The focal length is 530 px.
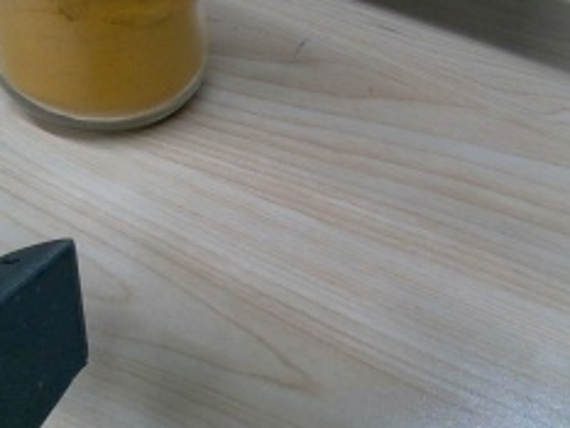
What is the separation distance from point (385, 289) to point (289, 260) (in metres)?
0.019

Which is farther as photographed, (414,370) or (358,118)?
(358,118)

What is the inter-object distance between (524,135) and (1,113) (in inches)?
5.21

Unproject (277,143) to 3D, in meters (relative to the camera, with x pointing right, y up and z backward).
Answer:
(-0.002, 0.017, -0.128)

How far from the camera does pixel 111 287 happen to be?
9.4 centimetres

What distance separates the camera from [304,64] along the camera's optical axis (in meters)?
0.153

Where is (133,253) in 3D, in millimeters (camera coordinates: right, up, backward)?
(-29, -7, -100)

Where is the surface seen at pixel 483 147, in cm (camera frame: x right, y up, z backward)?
(5.2, 1.7, -13.9)

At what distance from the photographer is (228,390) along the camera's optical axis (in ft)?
0.278

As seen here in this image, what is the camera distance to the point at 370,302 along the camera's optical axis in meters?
0.101

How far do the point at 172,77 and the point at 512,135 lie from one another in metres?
0.091

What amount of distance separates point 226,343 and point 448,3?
0.160 meters

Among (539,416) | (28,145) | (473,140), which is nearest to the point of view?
(539,416)

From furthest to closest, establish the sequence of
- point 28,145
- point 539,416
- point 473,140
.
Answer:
point 473,140
point 28,145
point 539,416

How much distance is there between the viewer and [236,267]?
0.102m

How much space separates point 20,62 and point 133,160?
29 mm

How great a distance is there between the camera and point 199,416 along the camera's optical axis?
8.1 centimetres

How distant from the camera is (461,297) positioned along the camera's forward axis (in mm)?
105

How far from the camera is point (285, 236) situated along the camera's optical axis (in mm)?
109

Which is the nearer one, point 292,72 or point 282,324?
point 282,324

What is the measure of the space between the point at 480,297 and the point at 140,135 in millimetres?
82

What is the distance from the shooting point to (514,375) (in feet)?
0.311
